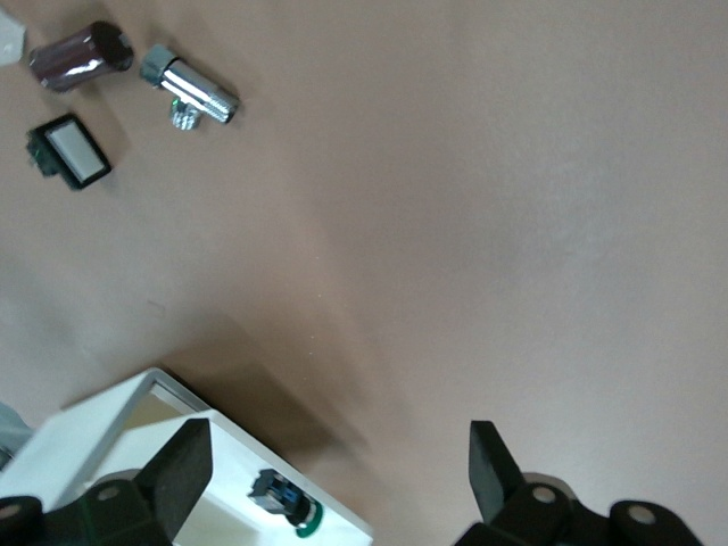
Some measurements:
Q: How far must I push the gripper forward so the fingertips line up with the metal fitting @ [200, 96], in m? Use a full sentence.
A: The forward offset of the metal fitting @ [200, 96] from the gripper's fingertips along the gripper's pointing direction is 0.127 m.
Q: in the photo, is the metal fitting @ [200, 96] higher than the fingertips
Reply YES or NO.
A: YES.
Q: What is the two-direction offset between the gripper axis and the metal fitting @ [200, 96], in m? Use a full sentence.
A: The alignment correction needed for the metal fitting @ [200, 96] in the gripper frame is 0.095 m left and 0.167 m up.
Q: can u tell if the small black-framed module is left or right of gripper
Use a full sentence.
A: With the gripper as reference, the small black-framed module sits to the left.
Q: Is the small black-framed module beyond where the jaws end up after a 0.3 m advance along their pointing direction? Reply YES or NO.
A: NO
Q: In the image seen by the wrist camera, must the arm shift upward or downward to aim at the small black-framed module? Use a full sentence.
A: In the camera picture, the vertical way to aim at the small black-framed module is up.
